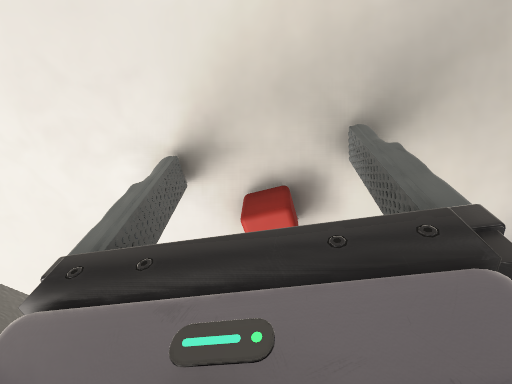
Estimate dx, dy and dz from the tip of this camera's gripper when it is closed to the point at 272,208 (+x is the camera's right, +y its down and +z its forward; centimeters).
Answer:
(0.6, 3.3, -0.9)

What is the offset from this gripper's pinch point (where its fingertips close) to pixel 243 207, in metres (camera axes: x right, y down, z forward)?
(-0.013, 0.033, 0.003)

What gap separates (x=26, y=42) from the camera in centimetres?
16.1

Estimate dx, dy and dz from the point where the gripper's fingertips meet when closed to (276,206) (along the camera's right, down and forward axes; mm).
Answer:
(9, 31, -9)

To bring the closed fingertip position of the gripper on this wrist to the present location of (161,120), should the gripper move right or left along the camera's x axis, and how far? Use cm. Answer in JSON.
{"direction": "left", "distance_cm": 6.6}

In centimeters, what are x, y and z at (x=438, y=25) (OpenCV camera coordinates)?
(9.7, -8.9, 14.9)

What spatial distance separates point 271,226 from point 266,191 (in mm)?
30

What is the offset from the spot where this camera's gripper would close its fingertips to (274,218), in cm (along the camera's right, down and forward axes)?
(0.7, 3.9, -1.1)

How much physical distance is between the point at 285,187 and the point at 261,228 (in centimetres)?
3.5

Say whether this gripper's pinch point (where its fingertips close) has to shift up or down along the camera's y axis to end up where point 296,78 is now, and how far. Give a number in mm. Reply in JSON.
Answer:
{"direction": "up", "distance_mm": 45}

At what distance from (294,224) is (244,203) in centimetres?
3.8

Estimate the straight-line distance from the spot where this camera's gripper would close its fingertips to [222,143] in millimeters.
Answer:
29

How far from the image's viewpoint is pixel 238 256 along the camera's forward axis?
70 mm

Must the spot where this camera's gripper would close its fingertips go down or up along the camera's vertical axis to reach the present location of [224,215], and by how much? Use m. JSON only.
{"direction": "down", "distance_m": 0.040}

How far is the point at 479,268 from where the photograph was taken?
56mm

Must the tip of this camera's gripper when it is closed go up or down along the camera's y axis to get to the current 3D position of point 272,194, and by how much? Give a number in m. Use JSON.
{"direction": "down", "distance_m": 0.024}

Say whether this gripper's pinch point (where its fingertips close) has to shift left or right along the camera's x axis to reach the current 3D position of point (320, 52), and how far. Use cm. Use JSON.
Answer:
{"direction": "right", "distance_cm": 3.2}

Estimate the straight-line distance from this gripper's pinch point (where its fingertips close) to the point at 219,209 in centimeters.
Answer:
5.6

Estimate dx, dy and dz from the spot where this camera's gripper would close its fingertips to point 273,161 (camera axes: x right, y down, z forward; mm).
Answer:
(8, 1, 7)

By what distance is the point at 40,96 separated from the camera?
17.6 cm
